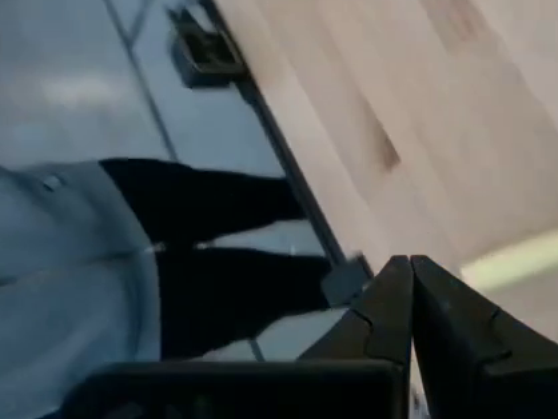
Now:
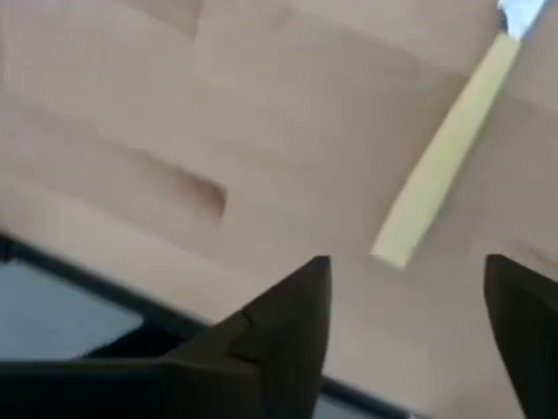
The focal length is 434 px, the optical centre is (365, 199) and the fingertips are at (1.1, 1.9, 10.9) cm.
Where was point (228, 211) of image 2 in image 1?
[393, 173]
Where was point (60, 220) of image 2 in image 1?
[286, 93]
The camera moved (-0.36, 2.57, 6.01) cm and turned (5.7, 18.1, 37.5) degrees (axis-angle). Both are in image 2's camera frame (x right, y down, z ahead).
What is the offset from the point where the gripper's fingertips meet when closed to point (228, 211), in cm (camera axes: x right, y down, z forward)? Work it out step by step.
Same point in image 1: (393, 173)
Lens distortion: small
With the camera's turn undone = (393, 173) rotated by (-5.7, -18.1, -37.5) degrees = (255, 246)
Disparity in y = 246 − 211 = 35 px
Pixels from centre = 246 − 199 = 47 px
Depth = (focal length × move down − pixels from centre × move ahead) ÷ disparity = (434 × 2.57 − 47 × 6.01) ÷ 35 = (1115.38 − 282.47) ÷ 35 = 832.91 ÷ 35 = 23.8 cm
Right of the camera = (x − centre x) × depth ÷ focal length = (228 − 365) × 23.8 ÷ 434 = -7.5 cm
Down from the camera = (y − centre y) × depth ÷ focal length = (211 − 199) × 23.8 ÷ 434 = 0.7 cm
Offset = (right, down, depth) − fingertips = (-7.5, 0.7, 23.8) − (1.1, 1.9, 10.9) = (-8.6, -1.2, 12.9) cm
Between the fingers? no
